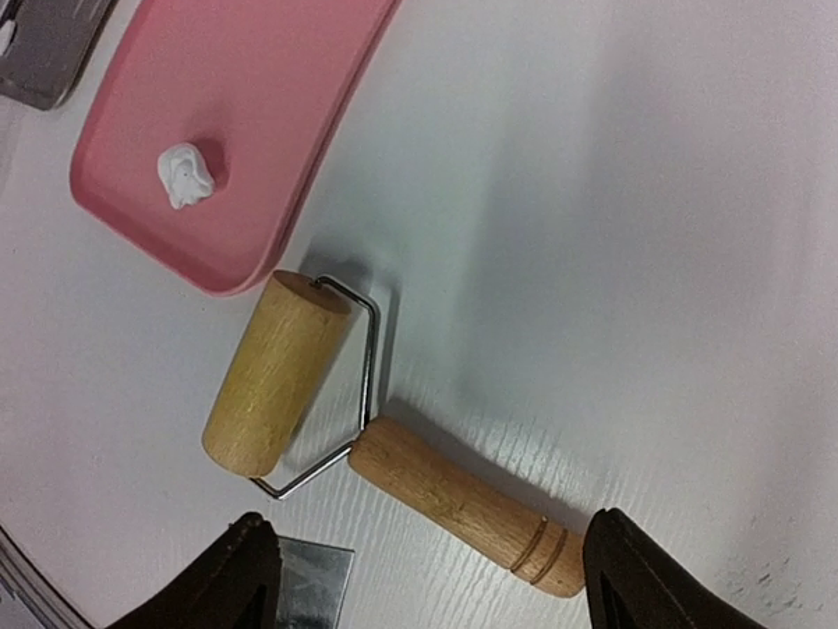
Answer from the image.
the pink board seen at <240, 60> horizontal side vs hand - left
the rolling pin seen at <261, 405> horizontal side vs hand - left
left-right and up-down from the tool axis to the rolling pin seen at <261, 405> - left by 0.08 m and down by 0.04 m
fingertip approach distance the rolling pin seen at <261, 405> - 0.10 m
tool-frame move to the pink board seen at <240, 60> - left by 0.12 m, up by 0.10 m and forward by 0.22 m
